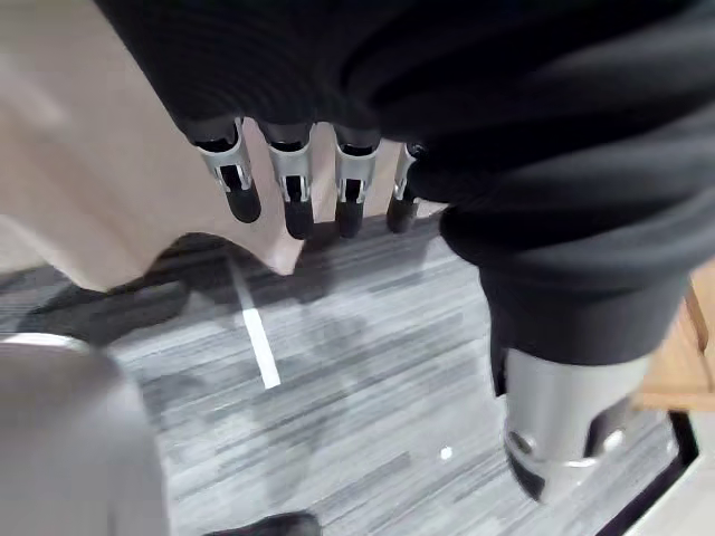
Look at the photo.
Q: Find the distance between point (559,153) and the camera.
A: about 6.9 cm
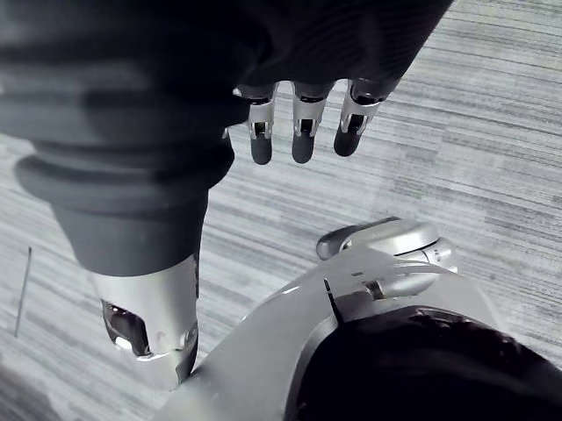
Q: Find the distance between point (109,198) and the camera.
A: about 5.1 cm
